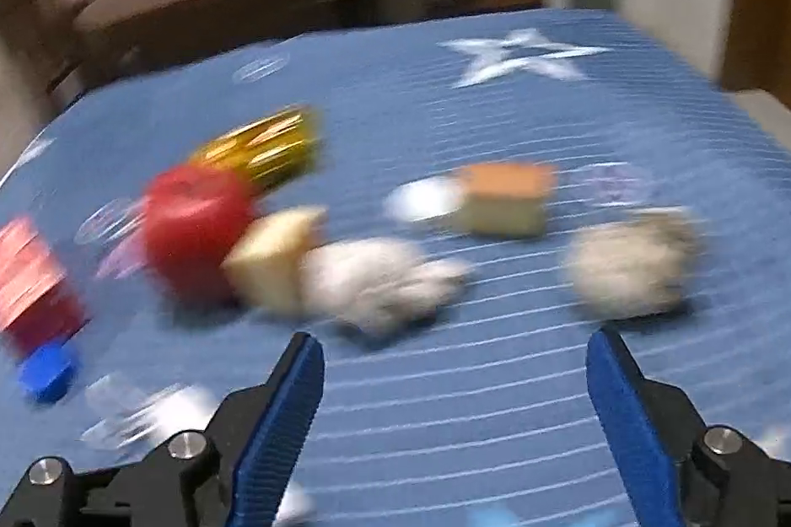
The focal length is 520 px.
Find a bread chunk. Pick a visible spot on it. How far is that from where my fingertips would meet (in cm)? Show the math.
Where the fingertips would meet: at (459, 354), depth: about 13.1 cm
Bread chunk: at (276, 249), depth: about 21.6 cm
Ahead = object depth - fingertip depth = 21.6 - 13.1 = 8.5 cm
Right of the fingertips: about -7.9 cm
Down from the fingertips: about -2.2 cm
Distance = sqrt(ahead^2 + right^2 + down^2) = sqrt(8.5^2 + (-7.9)^2 + (-2.2)^2) = 11.8 cm
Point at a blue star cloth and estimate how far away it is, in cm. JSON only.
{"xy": [495, 502], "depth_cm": 16.5}
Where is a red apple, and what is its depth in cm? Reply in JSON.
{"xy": [196, 223], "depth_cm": 22.1}
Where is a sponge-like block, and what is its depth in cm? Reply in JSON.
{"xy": [506, 198], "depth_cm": 25.8}
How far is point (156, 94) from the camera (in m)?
0.491
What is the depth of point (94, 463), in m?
0.172
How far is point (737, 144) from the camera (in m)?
0.333
